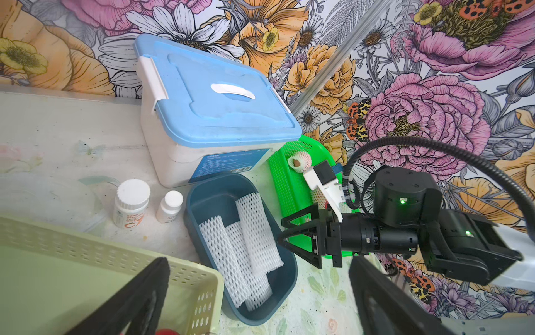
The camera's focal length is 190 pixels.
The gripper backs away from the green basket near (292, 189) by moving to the left.
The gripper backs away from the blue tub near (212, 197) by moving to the right.
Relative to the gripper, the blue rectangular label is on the left.
